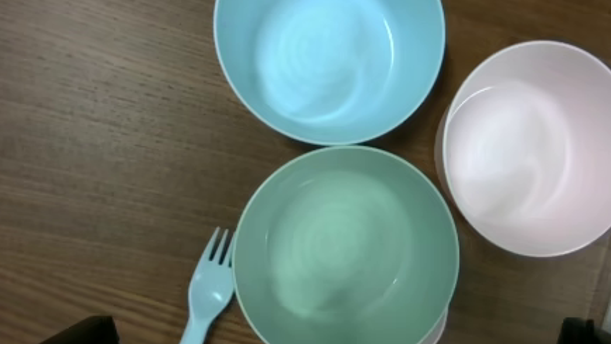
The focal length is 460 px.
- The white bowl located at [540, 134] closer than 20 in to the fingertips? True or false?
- true
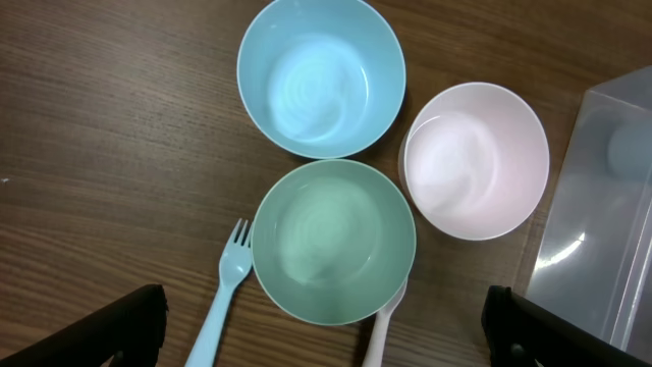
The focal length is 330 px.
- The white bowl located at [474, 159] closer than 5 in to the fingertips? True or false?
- false
